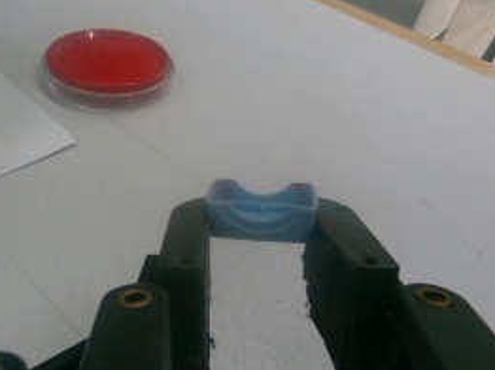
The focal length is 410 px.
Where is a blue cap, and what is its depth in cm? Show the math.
Location: (261, 212)
Edge pixels: (206, 208), (315, 214)
Apparent size = √((315 - 206)² + (214 - 208)²) = 109 px
Physical size ≈ 2.6 cm
Depth = focal length · physical size / apparent size = 410 · 2.6 / 109 = 9.8 cm
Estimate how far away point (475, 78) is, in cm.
34.7
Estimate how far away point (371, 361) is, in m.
0.07
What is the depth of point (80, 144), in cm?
21.7
